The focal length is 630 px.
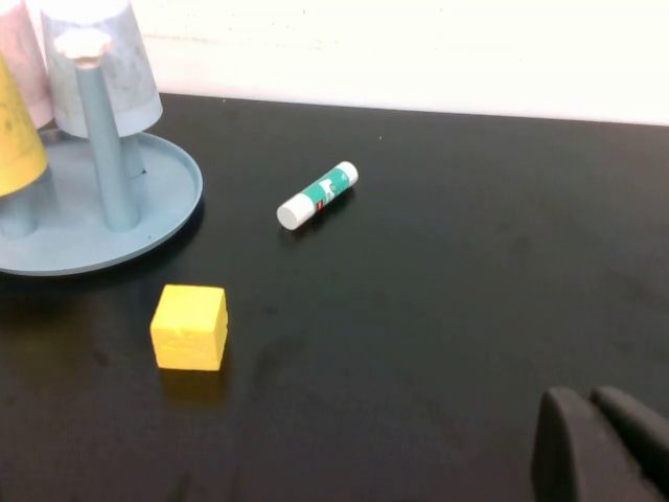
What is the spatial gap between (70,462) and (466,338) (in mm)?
220

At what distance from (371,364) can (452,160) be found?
22.5cm

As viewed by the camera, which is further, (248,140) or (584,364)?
(248,140)

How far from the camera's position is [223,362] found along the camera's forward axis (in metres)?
0.349

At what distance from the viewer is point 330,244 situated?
16.84 inches

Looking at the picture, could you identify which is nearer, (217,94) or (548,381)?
(548,381)

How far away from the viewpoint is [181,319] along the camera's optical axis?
329 mm

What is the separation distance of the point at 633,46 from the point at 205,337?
0.444 metres

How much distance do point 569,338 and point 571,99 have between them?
0.284m

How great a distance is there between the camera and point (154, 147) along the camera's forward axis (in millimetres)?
491

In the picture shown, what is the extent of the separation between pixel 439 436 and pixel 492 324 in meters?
0.089

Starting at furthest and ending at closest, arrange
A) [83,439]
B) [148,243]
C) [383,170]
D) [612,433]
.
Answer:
[383,170], [148,243], [83,439], [612,433]

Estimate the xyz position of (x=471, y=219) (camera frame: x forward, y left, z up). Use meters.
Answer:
(0.457, -0.105, 0.028)

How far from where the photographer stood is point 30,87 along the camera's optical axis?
1.304ft

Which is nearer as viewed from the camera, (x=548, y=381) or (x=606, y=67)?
(x=548, y=381)

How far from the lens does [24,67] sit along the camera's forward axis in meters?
0.389

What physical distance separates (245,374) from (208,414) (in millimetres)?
30

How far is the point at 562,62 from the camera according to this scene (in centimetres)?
55.1

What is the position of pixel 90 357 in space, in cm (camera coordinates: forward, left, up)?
(34.7, 12.9, -5.4)

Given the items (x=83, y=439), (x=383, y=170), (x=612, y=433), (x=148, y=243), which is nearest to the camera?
(x=612, y=433)

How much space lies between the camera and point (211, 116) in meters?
0.544

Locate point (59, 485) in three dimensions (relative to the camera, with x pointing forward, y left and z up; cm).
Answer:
(29.2, 12.2, -10.4)

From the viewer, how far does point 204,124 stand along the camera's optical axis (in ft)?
1.753
